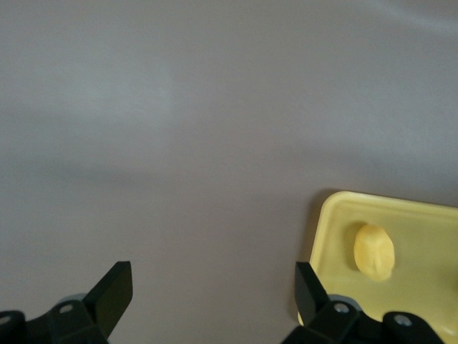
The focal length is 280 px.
Measured end to end, the potato at pixel (x=374, y=249) is approximately 86 millimeters.
The real width of the potato at pixel (x=374, y=249) is roughly 59 millimeters.
From the look of it, the potato at pixel (x=374, y=249) is 423 millimeters from the camera.
